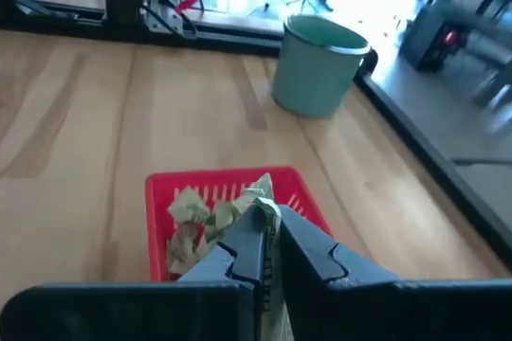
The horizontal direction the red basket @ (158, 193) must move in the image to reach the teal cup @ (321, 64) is right.
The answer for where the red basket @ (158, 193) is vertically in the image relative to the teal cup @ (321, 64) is down.
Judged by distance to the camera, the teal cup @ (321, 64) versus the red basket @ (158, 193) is farther.
